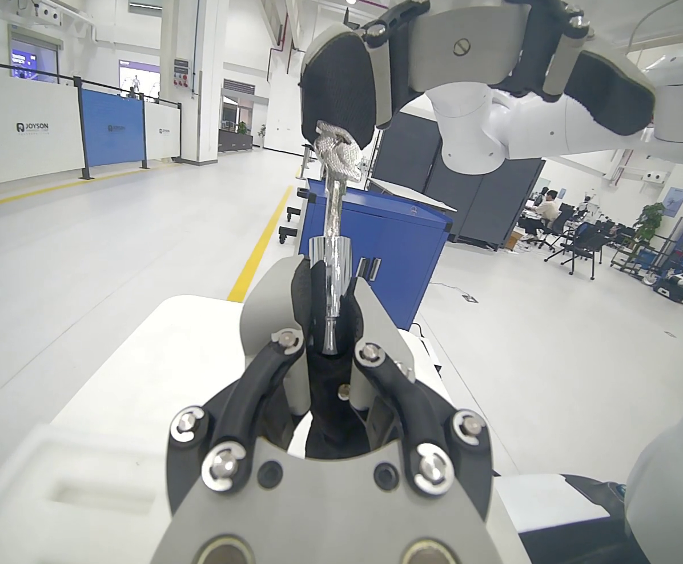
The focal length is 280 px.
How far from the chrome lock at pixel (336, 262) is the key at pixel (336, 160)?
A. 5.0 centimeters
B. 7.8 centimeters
A. 5.0 centimeters
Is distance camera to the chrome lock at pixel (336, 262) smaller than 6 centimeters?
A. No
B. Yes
A. No
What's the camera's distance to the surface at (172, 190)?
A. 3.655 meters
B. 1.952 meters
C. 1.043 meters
A. 3.655 meters
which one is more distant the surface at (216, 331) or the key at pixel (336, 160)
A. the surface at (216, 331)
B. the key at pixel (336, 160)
A. the surface at (216, 331)
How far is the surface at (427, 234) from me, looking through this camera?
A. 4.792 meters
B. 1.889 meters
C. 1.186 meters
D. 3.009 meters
C. 1.186 meters
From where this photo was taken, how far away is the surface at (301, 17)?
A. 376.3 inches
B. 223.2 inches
B. 223.2 inches
